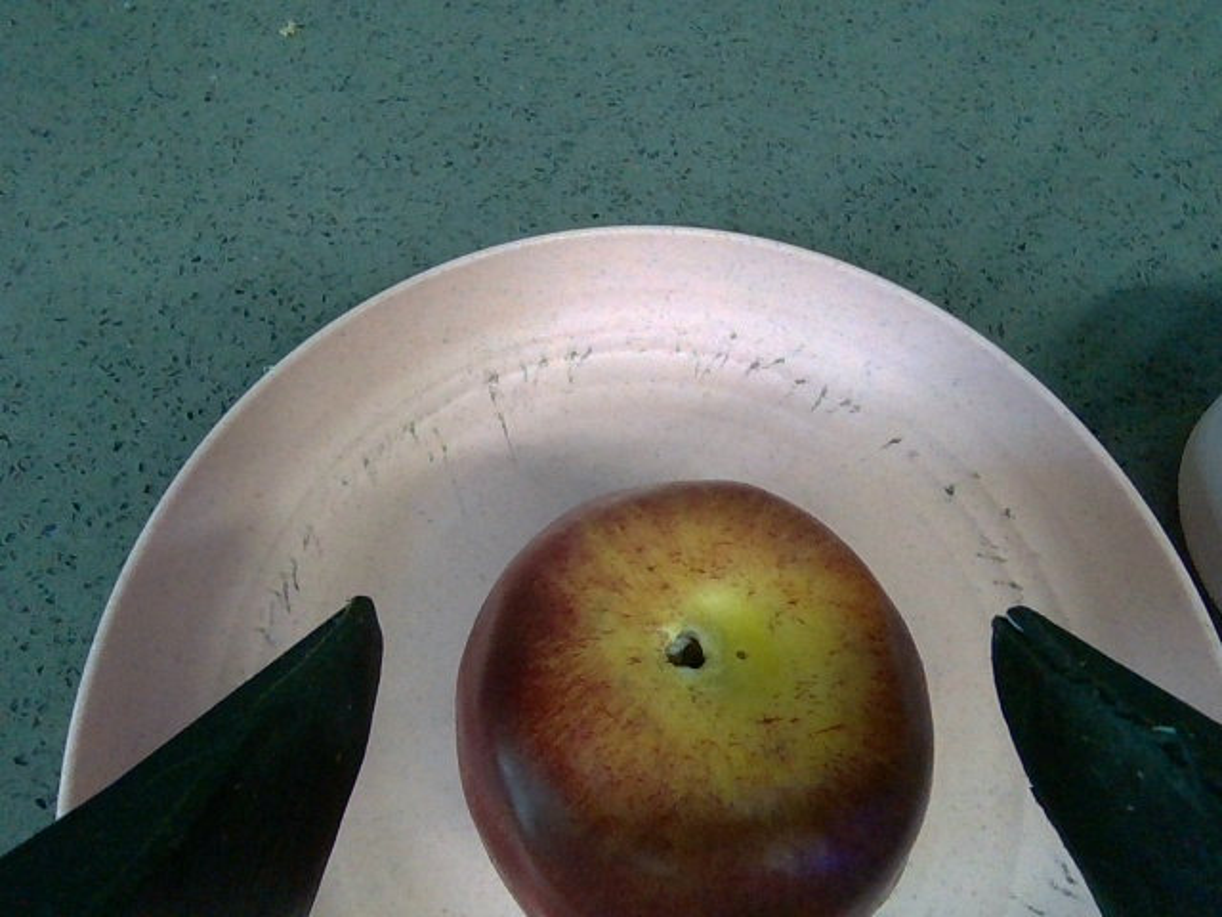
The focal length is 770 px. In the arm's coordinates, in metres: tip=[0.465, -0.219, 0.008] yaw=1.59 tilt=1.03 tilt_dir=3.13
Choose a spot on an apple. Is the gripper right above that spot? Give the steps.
Apple: at (697, 698)
Spot straight below the gripper: (673, 635)
Error right in the image ≈ 0.003 m
Error up in the image ≈ -0.008 m
Image right, in the arm's axes = (cos(yaw), sin(yaw)) = (cos(1.59), sin(1.59)) = (-0.019, 1.000)
Image up, in the arm's axes = (-sin(yaw), cos(yaw)) = (-1.000, -0.019)
Move = error right × image right + error up × image up = 0.003 × (-0.019, 1.000) + (-0.008) × (-1.000, -0.019) = (0.008, 0.003) m
New position = tip + move = (0.465, -0.219) + (0.008, 0.003) = (0.473, -0.216) m
Length of the move = √(0.008² + 0.003²) = 0.009 m
Lined up (within 0.02 m)? 0.009 < 0.02, so yes
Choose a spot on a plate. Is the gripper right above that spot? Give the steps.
Plate: at (573, 383)
Spot straight below the gripper: (673, 635)
Error right in the image ≈ -0.014 m
Error up in the image ≈ 0.083 m
Image right, in the arm's axes = (cos(yaw), sin(yaw)) = (cos(1.59), sin(1.59)) = (-0.019, 1.000)
Image up, in the arm's axes = (-sin(yaw), cos(yaw)) = (-1.000, -0.019)
Move = error right × image right + error up × image up = -0.014 × (-0.019, 1.000) + 0.083 × (-1.000, -0.019) = (-0.083, -0.016) m
New position = tip + move = (0.465, -0.219) + (-0.083, -0.016) = (0.382, -0.235) m
Length of the move = √((-0.083)² + (-0.016)²) = 0.085 m
Lined up (within 0.02 m)? 0.085 ≥ 0.02, so no
